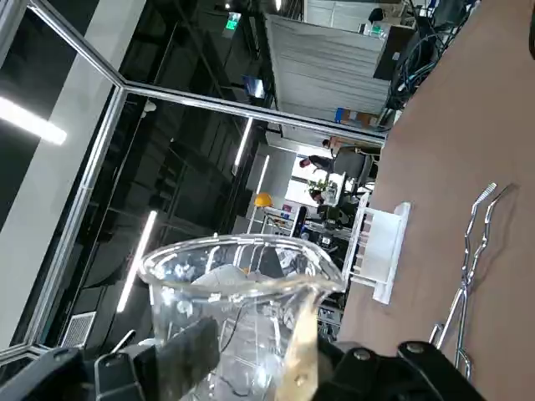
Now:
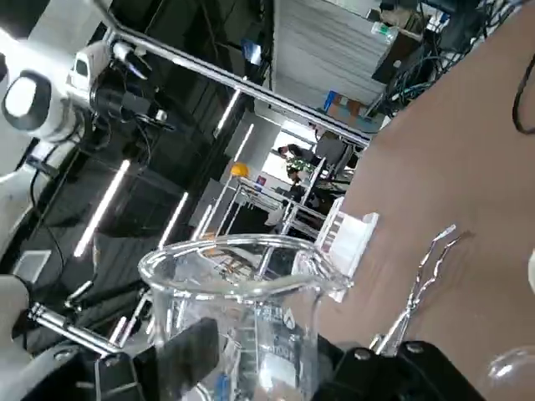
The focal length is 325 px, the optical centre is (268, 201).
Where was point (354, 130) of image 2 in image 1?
[368, 132]
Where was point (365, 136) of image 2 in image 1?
[380, 135]
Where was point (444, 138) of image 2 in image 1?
[460, 105]
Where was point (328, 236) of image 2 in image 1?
[360, 237]
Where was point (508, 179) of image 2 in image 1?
out of view
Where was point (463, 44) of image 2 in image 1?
[459, 14]
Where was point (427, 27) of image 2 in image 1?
[419, 14]
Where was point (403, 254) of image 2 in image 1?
[444, 233]
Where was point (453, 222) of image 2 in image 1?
[492, 181]
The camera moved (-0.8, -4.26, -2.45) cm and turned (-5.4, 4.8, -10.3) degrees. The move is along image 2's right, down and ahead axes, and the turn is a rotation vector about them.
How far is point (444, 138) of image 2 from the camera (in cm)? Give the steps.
In image 1: (460, 105)
Lens distortion: small
With the camera's turn undone = (460, 105) rotated by (5.4, -4.8, 10.3) degrees = (446, 110)
Disparity in y = 110 - 138 = -28 px
Pixels from centre = 110 - 201 = -91 px
Depth = (focal length * move down - pixels from centre * move ahead) / disparity = (325 * (-4.26) - (-91) * (-2.45)) / (-28) = (-1384.5 - 222.95) / (-28) = -1607.45 / (-28) = 57.4 cm
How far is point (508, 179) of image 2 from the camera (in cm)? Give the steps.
In image 1: out of view, so can't triangulate
Estimated depth ~ 35.3 cm
